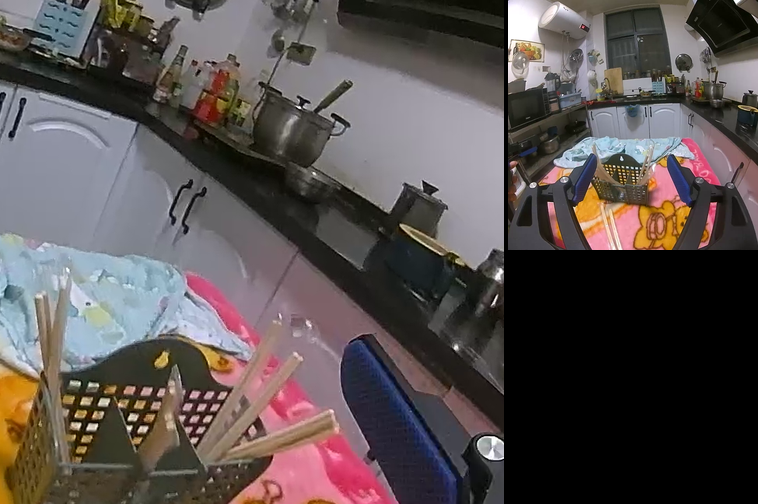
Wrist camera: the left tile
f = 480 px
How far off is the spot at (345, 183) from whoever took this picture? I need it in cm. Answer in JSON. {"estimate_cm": 153.6}
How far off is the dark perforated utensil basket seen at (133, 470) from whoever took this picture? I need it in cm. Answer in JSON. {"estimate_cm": 28.5}
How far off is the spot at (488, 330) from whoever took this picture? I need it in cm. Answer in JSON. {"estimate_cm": 81.4}
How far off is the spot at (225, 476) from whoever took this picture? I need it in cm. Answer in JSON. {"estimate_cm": 34.6}
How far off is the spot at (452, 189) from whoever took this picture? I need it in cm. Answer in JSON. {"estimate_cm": 124.4}
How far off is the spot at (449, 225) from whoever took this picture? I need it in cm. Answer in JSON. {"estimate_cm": 123.9}
